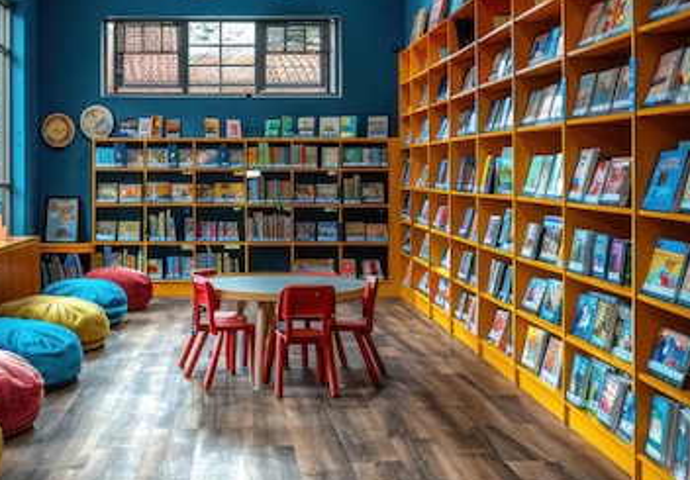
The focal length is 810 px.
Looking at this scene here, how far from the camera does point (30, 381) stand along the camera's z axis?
4.03 meters

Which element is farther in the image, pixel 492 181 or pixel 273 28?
pixel 273 28

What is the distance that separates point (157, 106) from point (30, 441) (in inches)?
231

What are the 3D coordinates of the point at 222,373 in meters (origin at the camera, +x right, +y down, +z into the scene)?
(-0.84, 0.91, 5.53)

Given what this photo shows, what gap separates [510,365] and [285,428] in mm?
1798

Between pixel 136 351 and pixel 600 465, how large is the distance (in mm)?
3459

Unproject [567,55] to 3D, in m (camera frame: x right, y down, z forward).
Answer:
(1.17, -0.99, 4.48)

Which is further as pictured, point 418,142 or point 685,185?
point 418,142

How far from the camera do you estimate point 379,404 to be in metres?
4.85

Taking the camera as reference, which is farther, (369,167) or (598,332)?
(369,167)

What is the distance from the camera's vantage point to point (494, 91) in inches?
239

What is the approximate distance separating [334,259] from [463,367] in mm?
3712

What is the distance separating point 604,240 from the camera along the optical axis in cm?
423

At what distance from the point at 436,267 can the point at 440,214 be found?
1.61ft

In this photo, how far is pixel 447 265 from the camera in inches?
285

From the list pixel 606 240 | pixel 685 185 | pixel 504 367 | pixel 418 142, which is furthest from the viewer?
pixel 418 142

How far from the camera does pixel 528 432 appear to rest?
442 centimetres

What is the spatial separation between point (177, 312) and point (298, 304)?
3347mm

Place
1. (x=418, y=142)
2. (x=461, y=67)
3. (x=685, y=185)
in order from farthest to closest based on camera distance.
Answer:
(x=418, y=142), (x=461, y=67), (x=685, y=185)

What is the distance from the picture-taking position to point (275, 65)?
9.48m

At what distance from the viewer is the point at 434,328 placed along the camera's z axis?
288 inches

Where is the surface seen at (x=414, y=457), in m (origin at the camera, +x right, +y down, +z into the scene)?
(0.32, 1.02, 3.95)

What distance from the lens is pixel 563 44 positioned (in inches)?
179
